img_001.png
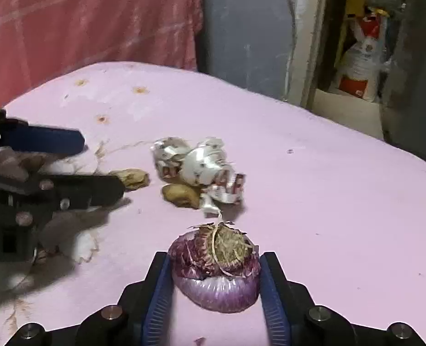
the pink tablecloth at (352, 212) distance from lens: 5.8 in
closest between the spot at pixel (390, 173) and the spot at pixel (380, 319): The spot at pixel (380, 319)
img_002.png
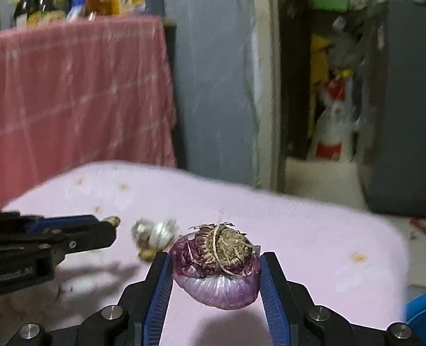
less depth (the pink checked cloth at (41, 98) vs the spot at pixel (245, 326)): The spot at pixel (245, 326)
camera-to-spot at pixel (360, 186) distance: 49.0 in
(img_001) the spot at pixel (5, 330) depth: 3.2 in
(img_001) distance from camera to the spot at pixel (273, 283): 3.6 in
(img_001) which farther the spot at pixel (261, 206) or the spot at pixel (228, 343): The spot at pixel (261, 206)
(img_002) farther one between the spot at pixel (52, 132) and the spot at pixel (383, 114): The spot at pixel (383, 114)
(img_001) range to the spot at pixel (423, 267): 4.5 in
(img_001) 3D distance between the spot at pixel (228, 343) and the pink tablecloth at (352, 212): 4.0 in
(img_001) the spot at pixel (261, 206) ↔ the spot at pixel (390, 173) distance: 4.2 in
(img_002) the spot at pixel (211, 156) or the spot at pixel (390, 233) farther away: The spot at pixel (211, 156)
